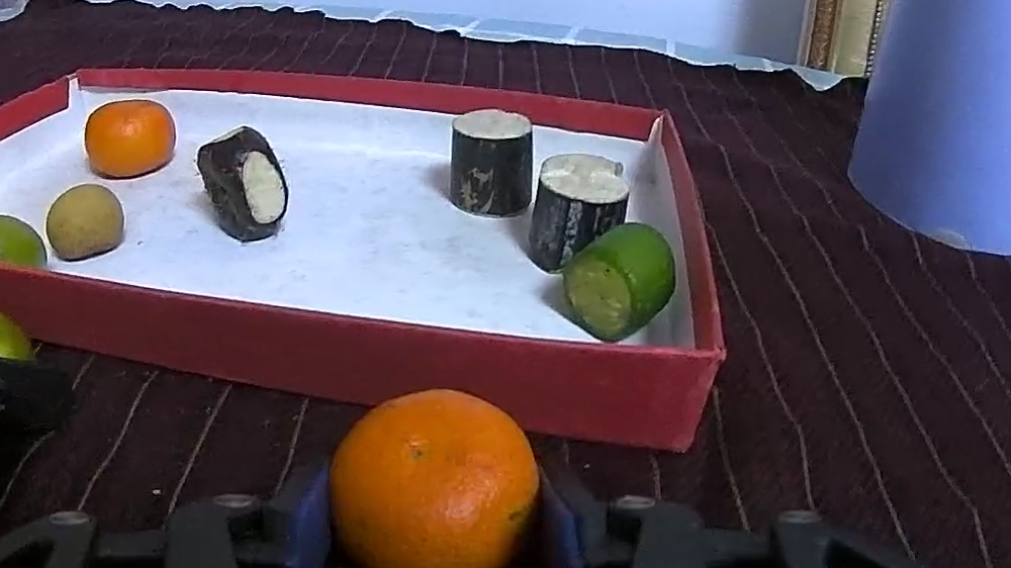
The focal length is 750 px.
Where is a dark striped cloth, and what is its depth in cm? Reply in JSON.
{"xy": [974, 411], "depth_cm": 19.8}
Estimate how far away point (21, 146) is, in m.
0.341
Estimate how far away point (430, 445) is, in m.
0.125
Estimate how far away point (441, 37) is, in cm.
58.3
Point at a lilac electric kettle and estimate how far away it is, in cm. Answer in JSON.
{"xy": [996, 137], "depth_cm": 27.6}
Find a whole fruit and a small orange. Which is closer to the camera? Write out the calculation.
Whole fruit: pixel (86, 215), depth ≈ 25.8 cm
Small orange: pixel (435, 480), depth ≈ 12.1 cm
Depths: 12.1 < 25.8
Closer: small orange
